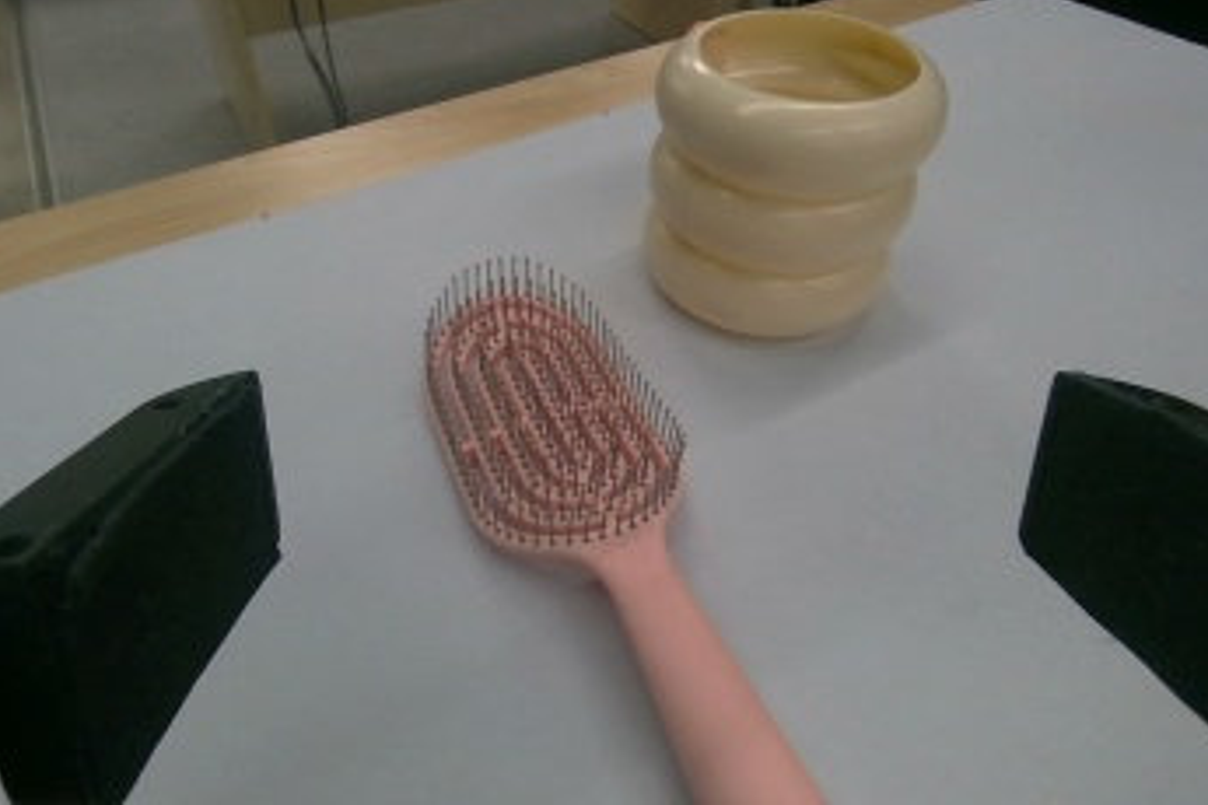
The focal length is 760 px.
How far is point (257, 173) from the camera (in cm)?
43.1
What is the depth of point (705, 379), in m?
0.296
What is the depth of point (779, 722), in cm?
20.6
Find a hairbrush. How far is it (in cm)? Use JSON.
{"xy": [554, 425], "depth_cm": 26.6}
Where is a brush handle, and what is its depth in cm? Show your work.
Position in the image: (733, 754)
Endpoints: (660, 710), (738, 662)
Size in the image = sqrt((738 - 660)**2 + (710 - 662)**2) = 92 px
Physical size ~ 2.3 cm
Depth = focal length * physical size / size in the image = 760 * 2.3 / 92 = 19.0 cm
